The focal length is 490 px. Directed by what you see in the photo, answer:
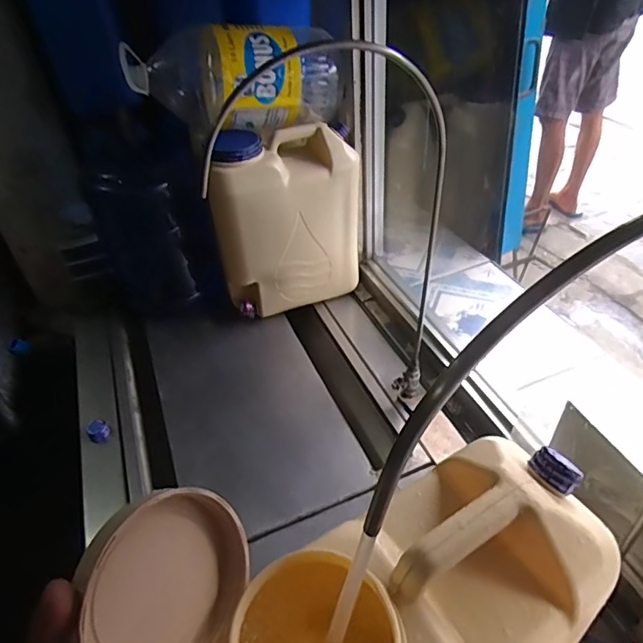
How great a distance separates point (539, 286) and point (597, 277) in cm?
217.4

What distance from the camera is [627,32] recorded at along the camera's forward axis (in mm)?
2016

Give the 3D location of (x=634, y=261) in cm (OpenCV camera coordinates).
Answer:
(134.7, -25.7, 211.7)

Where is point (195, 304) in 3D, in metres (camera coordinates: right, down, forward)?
(-0.348, -0.048, 1.362)

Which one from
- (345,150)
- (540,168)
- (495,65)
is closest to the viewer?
(345,150)

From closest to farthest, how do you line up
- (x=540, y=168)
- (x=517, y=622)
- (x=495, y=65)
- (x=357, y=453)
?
(x=517, y=622)
(x=357, y=453)
(x=495, y=65)
(x=540, y=168)

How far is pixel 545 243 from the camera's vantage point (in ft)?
7.744

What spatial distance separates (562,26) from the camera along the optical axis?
1.908 m

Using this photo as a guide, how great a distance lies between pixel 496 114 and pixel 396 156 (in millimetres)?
268

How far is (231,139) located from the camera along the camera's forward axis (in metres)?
1.024

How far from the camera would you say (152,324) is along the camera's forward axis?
1243mm

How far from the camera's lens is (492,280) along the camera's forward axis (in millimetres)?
1364

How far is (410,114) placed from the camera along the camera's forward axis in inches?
45.49

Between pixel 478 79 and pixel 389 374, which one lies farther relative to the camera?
pixel 478 79

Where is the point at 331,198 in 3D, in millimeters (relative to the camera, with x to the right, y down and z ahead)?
(22, -278, 1113)

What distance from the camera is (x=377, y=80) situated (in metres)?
1.066

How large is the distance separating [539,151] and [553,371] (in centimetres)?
154.8

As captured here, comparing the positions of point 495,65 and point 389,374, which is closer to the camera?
point 389,374

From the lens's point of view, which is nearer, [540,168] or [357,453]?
[357,453]

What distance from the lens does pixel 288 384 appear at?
108.3 centimetres

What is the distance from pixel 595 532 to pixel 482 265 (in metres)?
1.093

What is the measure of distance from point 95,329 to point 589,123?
2.283 m

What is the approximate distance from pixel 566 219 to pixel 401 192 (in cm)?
150.7
